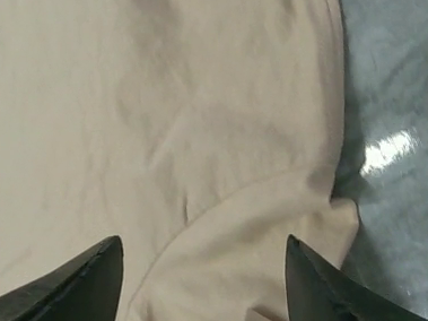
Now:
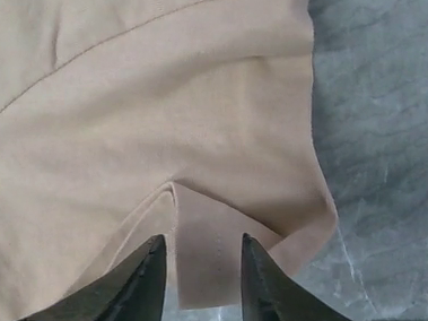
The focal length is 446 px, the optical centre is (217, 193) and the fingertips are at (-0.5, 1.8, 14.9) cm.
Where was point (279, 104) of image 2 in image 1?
[329, 248]
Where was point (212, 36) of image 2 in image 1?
[263, 204]
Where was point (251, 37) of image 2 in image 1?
[285, 204]
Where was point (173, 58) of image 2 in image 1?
[245, 218]
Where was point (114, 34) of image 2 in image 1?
[215, 203]
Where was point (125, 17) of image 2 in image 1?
[219, 192]
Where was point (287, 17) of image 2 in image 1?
[305, 189]
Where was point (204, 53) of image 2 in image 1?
[261, 215]
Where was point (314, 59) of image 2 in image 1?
[359, 209]
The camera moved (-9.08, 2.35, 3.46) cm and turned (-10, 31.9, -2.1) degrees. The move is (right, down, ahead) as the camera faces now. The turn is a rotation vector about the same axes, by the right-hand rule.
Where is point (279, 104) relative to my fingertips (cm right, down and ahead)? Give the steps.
Same point in image 1: (329, 248)
Lens distortion: small
With the camera's turn undone = (329, 248) rotated by (10, -31.9, 2.1) degrees = (73, 167)
Shift in x = 73 − 279 = -206 px
Pixels from centre = 73 − 217 = -144 px
Depth = (focal length × move right − pixels from centre × move ahead) ÷ shift = (446 × (-9.08) − (-144) × 3.46) ÷ (-206) = (-4049.68 − (-498.24)) ÷ (-206) = -3551.44 ÷ (-206) = 17.2 cm
Right of the camera = (x − centre x) × depth ÷ focal length = (279 − 217) × 17.2 ÷ 446 = 2.4 cm
Down from the camera = (y − centre y) × depth ÷ focal length = (104 − 193) × 17.2 ÷ 446 = -3.4 cm
Offset = (right, down, depth) − fingertips = (2.4, -3.4, 17.2) − (-0.5, 1.8, 14.9) = (2.9, -5.2, 2.3) cm
Between the fingers? no
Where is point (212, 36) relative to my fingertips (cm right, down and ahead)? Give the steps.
Same point in image 1: (263, 204)
Lens distortion: small
With the camera's turn undone = (263, 204) rotated by (10, -31.9, 2.1) degrees = (-1, 117)
Shift in x = -1 − 212 = -213 px
Pixels from centre = -1 − 217 = -218 px
Depth = (focal length × move right − pixels from centre × move ahead) ÷ shift = (446 × (-9.08) − (-218) × 3.46) ÷ (-213) = (-4049.68 − (-754.28)) ÷ (-213) = -3295.4 ÷ (-213) = 15.5 cm
Right of the camera = (x − centre x) × depth ÷ focal length = (212 − 217) × 15.5 ÷ 446 = -0.2 cm
Down from the camera = (y − centre y) × depth ÷ focal length = (36 − 193) × 15.5 ÷ 446 = -5.5 cm
Offset = (right, down, depth) − fingertips = (-0.2, -5.5, 15.5) − (-0.5, 1.8, 14.9) = (0.3, -7.3, 0.6) cm
Between the fingers? no
